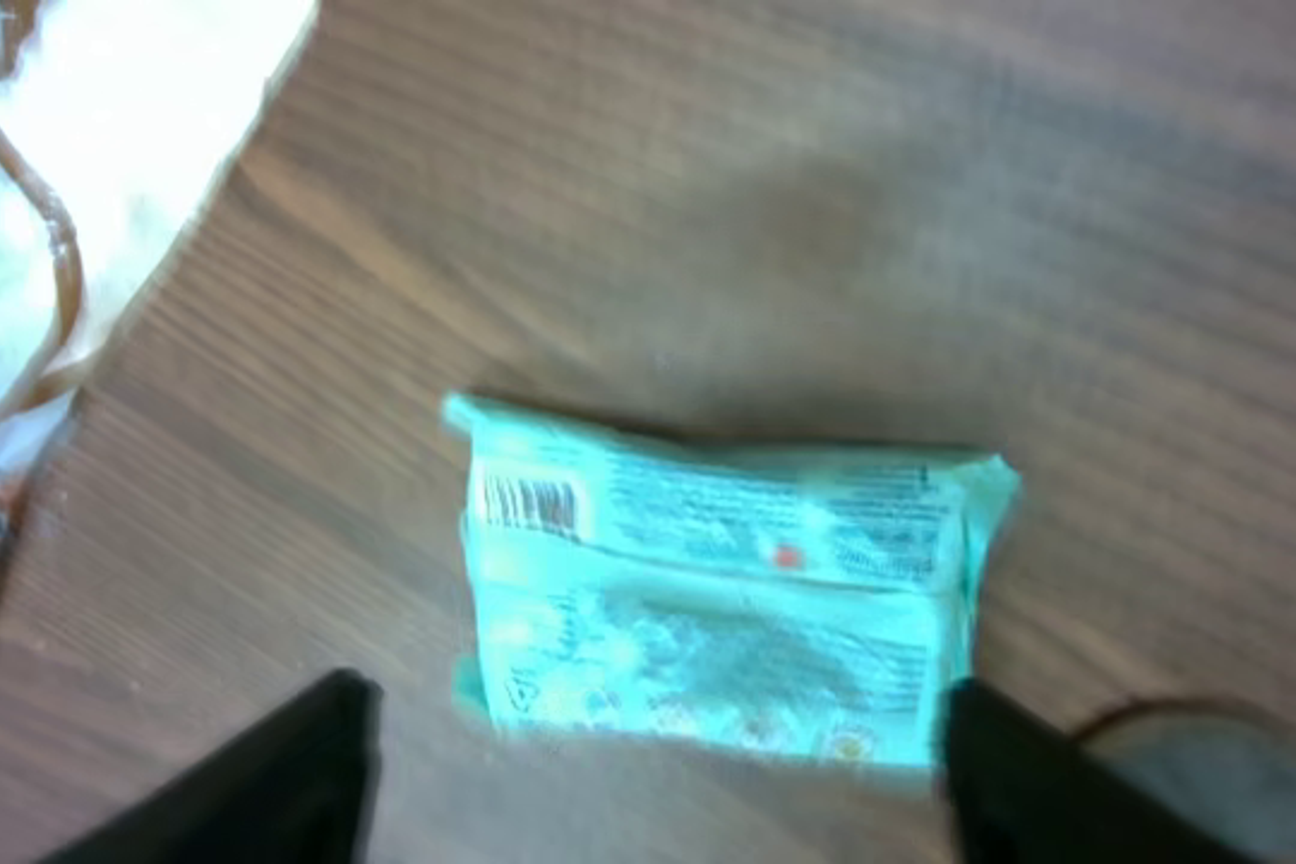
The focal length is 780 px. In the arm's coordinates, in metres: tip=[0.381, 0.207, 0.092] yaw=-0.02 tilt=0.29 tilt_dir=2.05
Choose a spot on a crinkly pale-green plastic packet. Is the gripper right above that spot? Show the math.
Crinkly pale-green plastic packet: pixel (726, 589)
Going straight down, the gripper lands at: (725, 529)
Error right in the image: about 0.000 m
Error up in the image: about -0.014 m
Image right, in the arm's axes = (cos(yaw), sin(yaw)) = (cos(-0.02), sin(-0.02)) = (1.000, -0.020)
Image up, in the arm's axes = (-sin(yaw), cos(yaw)) = (0.020, 1.000)
Move = error right * image right + error up * image up = 0.000 * (1.000, -0.020) + (-0.014) * (0.020, 1.000) = (0.000, -0.014) m
Goal = tip + move = (0.381, 0.207) + (0.000, -0.014) = (0.381, 0.193) m
Distance to move = sqrt(0.000^2 + (-0.014)^2) = 0.014 m
Lined up (within 0.02 m)? 0.014 < 0.02, so yes
